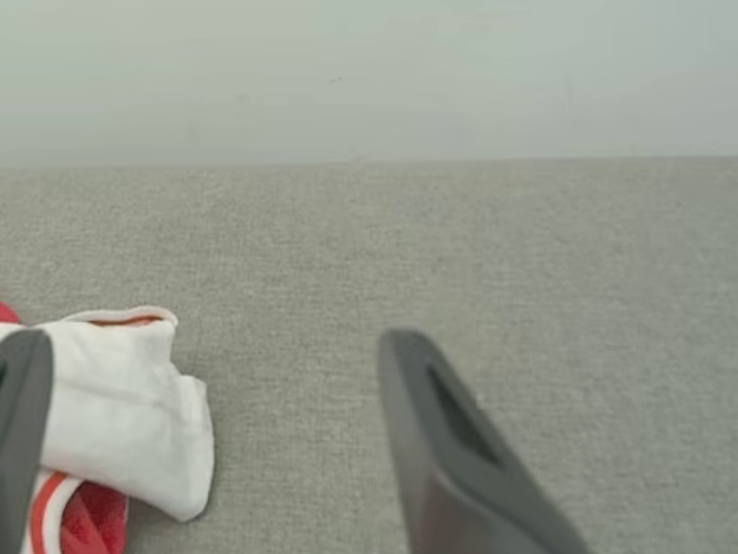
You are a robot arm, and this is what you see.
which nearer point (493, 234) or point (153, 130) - point (493, 234)
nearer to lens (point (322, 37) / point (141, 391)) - point (141, 391)
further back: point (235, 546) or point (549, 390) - point (549, 390)
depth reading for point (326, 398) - 11.8 in
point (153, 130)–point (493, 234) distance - 13.1 in
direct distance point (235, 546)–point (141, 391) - 2.2 in
